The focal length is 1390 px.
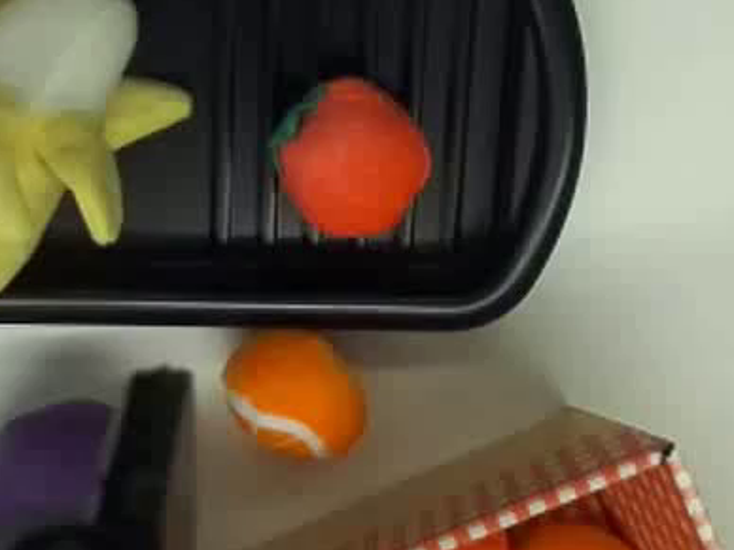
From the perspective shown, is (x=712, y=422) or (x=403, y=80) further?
(x=712, y=422)

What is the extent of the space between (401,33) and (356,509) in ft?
0.620

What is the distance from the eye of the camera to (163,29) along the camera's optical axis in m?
0.496

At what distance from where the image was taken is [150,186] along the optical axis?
51.5 cm

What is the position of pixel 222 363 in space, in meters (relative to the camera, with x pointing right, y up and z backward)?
(-0.057, -0.035, -0.545)

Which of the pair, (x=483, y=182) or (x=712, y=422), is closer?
(x=483, y=182)

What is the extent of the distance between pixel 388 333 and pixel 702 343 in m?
0.124

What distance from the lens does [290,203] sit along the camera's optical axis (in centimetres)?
52.0

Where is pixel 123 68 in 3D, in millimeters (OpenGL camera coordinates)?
(-84, 71, -475)

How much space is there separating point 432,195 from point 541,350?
80mm

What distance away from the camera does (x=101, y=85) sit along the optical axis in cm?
46.7

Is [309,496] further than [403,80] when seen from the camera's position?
Yes

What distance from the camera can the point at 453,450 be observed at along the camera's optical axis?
562 mm

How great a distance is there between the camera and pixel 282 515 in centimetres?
56.5

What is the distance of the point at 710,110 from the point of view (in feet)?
1.727

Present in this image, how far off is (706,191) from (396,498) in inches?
6.61

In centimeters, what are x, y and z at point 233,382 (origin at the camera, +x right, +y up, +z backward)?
(-4.9, -3.9, -50.2)

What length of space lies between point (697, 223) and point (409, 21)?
13.8 centimetres

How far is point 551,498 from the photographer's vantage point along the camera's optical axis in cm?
45.8

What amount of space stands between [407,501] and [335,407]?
55 mm

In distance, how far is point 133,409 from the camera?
145mm
